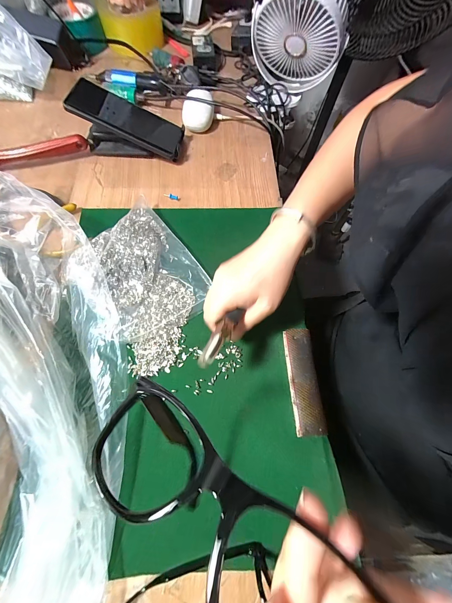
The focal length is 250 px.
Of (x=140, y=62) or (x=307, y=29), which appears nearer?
(x=307, y=29)

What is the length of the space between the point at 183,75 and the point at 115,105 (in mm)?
175

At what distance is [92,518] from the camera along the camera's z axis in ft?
0.737

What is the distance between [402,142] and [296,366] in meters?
0.243

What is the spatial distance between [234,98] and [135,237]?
13.93 inches

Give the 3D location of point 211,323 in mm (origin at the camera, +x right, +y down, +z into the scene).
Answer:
(-15, 22, 250)

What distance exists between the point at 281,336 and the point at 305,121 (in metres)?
1.292

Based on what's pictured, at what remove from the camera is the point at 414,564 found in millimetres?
583

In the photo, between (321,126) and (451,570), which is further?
(321,126)

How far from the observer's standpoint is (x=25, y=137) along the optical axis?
0.446 meters

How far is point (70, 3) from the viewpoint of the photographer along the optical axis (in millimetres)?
530

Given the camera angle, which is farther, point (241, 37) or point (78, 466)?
point (241, 37)

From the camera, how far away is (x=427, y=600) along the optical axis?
0.283 feet

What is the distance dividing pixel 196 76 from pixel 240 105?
0.331 feet

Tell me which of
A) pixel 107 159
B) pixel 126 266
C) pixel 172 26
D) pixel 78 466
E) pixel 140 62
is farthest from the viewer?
pixel 172 26

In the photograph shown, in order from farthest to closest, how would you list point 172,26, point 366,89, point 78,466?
1. point 366,89
2. point 172,26
3. point 78,466

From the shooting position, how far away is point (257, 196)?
40.5 centimetres

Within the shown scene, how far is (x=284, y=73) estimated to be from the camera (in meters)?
0.492

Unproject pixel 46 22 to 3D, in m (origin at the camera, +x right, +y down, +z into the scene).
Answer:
(-0.347, -0.540, 0.483)

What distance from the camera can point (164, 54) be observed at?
0.516m

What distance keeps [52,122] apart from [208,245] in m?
0.388

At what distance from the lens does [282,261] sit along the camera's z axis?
23.3 centimetres

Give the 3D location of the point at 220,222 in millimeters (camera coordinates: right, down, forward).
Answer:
(-8, -122, 383)
